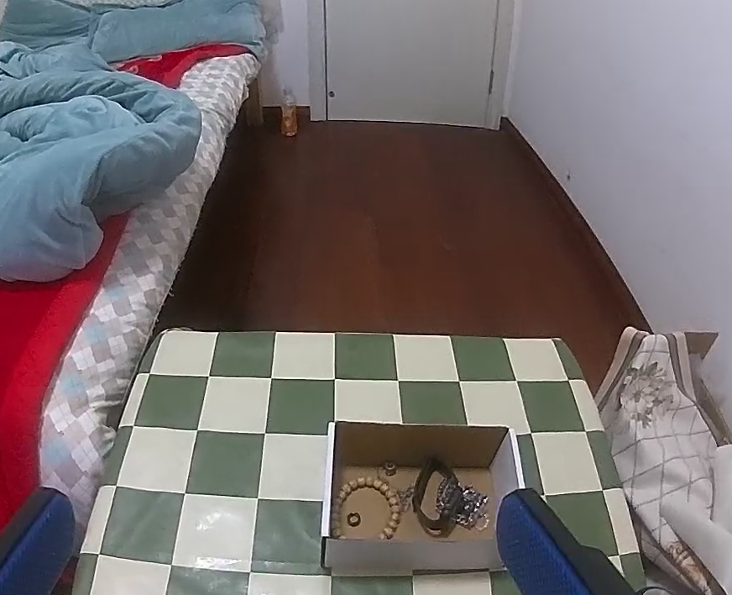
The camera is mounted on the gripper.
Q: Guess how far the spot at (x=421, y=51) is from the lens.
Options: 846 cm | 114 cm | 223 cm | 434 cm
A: 223 cm
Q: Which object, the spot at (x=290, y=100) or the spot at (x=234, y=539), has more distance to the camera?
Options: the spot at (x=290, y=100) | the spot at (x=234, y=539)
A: the spot at (x=290, y=100)
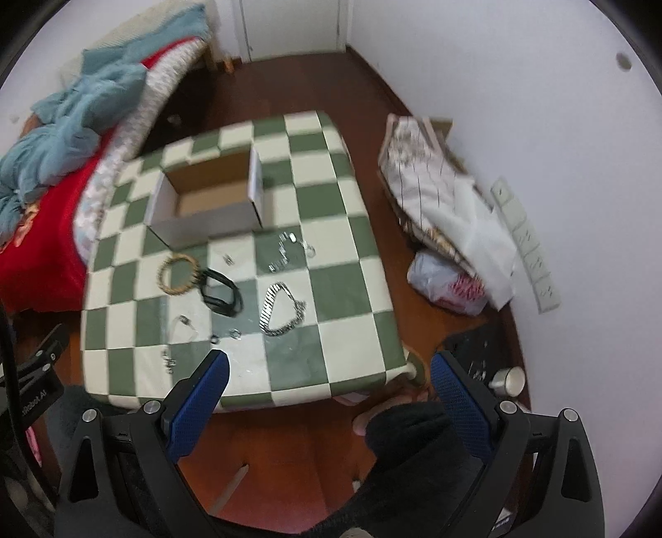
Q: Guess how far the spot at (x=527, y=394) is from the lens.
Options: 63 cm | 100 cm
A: 63 cm
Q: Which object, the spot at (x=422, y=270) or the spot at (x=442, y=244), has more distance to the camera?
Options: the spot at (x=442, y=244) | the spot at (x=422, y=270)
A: the spot at (x=422, y=270)
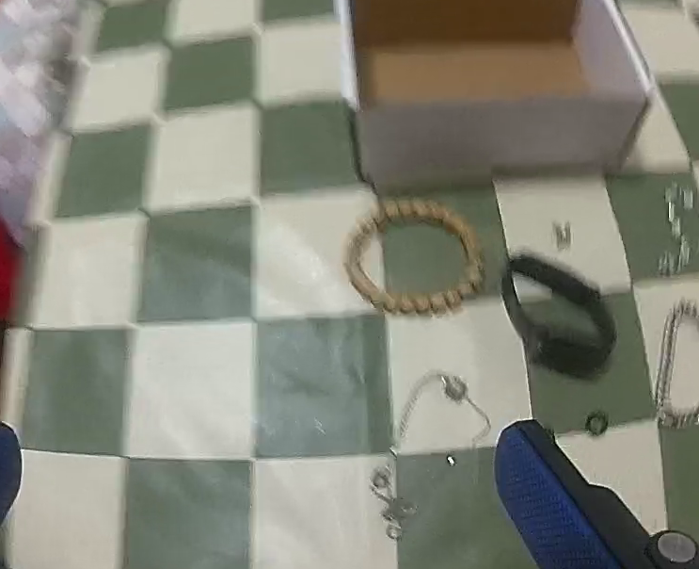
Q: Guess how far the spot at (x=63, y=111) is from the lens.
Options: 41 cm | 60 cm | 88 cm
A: 41 cm
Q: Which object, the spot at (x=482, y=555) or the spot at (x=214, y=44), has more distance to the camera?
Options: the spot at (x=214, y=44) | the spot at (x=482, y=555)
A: the spot at (x=214, y=44)
